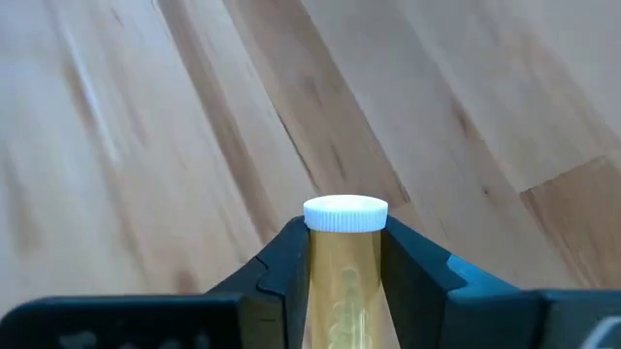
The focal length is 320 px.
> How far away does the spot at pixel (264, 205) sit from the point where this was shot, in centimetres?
18.3
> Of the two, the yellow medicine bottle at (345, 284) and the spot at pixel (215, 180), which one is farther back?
spot at pixel (215, 180)
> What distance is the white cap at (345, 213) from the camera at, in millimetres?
92
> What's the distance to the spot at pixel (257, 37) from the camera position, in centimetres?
19.0
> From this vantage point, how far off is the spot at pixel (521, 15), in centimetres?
14.5
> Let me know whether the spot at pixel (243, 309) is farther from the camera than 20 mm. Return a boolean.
True
